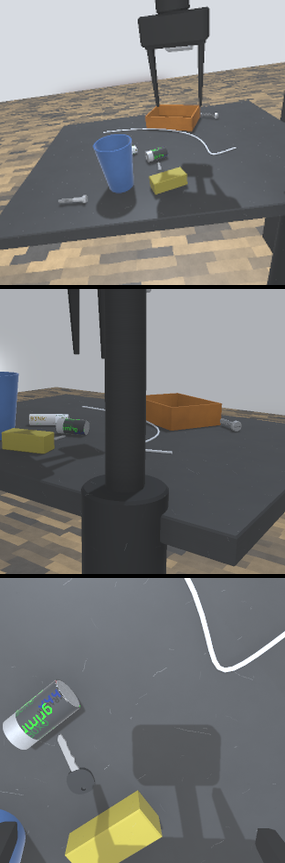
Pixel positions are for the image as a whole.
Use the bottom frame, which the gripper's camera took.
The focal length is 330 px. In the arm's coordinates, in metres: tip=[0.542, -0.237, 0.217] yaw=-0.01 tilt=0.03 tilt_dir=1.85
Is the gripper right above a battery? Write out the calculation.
Battery: at (40, 715)
Going straight down, the gripper lands at: (128, 711)
Error right in the image ~ -0.059 m
Error up in the image ~ 0.004 m
Image right, in the arm's axes = (cos(yaw), sin(yaw)) = (cos(-0.01), sin(-0.01)) = (1.000, -0.010)
Image up, in the arm's axes = (-sin(yaw), cos(yaw)) = (0.010, 1.000)
Move = error right * image right + error up * image up = -0.059 * (1.000, -0.010) + 0.004 * (0.010, 1.000) = (-0.059, 0.005) m
Target = tip + move = (0.542, -0.237) + (-0.059, 0.005) = (0.483, -0.232) m
Length of the move = sqrt((-0.059)**2 + 0.005**2) = 0.059 m
Lined up (within 0.02 m)? 0.059 >= 0.02, so no
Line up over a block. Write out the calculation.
Block: at (115, 833)
Going straight down, the gripper lands at: (128, 711)
Error right in the image ~ -0.006 m
Error up in the image ~ -0.086 m
Image right, in the arm's axes = (cos(yaw), sin(yaw)) = (cos(-0.01), sin(-0.01)) = (1.000, -0.010)
Image up, in the arm's axes = (-sin(yaw), cos(yaw)) = (0.010, 1.000)
Move = error right * image right + error up * image up = -0.006 * (1.000, -0.010) + (-0.086) * (0.010, 1.000) = (-0.007, -0.086) m
Target = tip + move = (0.542, -0.237) + (-0.007, -0.086) = (0.535, -0.323) m
Length of the move = sqrt((-0.007)**2 + (-0.086)**2) = 0.086 m
Already lined up (within 0.02 m)? 0.086 >= 0.02, so no
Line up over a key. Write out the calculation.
Key: at (76, 773)
Going straight down, the gripper lands at: (128, 711)
Error right in the image ~ -0.038 m
Error up in the image ~ -0.050 m
Image right, in the arm's axes = (cos(yaw), sin(yaw)) = (cos(-0.01), sin(-0.01)) = (1.000, -0.010)
Image up, in the arm's axes = (-sin(yaw), cos(yaw)) = (0.010, 1.000)
Move = error right * image right + error up * image up = -0.038 * (1.000, -0.010) + (-0.050) * (0.010, 1.000) = (-0.038, -0.050) m
Target = tip + move = (0.542, -0.237) + (-0.038, -0.050) = (0.504, -0.287) m
Length of the move = sqrt((-0.038)**2 + (-0.050)**2) = 0.063 m
Already lined up (within 0.02 m)? 0.063 >= 0.02, so no
